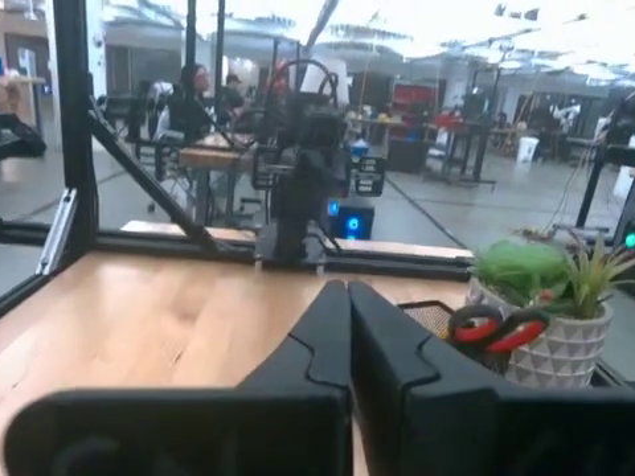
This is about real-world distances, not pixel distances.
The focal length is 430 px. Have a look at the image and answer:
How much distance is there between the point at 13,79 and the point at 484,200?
15.539 ft

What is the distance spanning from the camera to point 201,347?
499 millimetres

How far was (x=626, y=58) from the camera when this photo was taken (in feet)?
13.731

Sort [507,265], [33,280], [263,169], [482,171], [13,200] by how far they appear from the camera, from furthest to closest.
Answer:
1. [482,171]
2. [13,200]
3. [33,280]
4. [263,169]
5. [507,265]

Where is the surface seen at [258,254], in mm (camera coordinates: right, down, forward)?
(-102, 28, 740)

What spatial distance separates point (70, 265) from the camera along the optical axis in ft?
2.194

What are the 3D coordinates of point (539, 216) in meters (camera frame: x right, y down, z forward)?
(2.292, -0.227, 4.482)

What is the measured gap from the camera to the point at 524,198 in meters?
4.526

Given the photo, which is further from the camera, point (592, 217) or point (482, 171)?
point (482, 171)

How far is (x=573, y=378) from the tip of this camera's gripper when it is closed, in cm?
38.7

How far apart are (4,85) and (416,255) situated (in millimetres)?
4487

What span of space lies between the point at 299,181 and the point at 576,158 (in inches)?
191.39

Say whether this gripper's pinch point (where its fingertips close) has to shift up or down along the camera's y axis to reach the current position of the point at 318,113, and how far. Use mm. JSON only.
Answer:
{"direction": "up", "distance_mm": 188}

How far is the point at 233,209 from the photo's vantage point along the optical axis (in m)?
3.229

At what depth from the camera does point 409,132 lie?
4.559m

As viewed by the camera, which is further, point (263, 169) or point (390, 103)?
point (390, 103)

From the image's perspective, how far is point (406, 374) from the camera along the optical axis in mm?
62

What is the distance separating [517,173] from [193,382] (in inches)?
190.93

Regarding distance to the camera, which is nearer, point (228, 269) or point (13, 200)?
point (228, 269)

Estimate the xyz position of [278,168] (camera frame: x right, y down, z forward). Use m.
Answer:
(-0.051, -0.090, 0.554)

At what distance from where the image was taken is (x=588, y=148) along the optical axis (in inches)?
169.72

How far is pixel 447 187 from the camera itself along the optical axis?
4685mm

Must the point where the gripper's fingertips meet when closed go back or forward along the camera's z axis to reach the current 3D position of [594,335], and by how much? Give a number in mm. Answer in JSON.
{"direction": "forward", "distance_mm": 279}

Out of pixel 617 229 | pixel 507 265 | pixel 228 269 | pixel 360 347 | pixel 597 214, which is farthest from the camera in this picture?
pixel 597 214

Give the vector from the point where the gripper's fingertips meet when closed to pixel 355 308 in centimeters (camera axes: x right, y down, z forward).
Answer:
(0.0, -0.4, -2.3)

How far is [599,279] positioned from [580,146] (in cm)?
488.4

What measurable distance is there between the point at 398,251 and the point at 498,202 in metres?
4.051
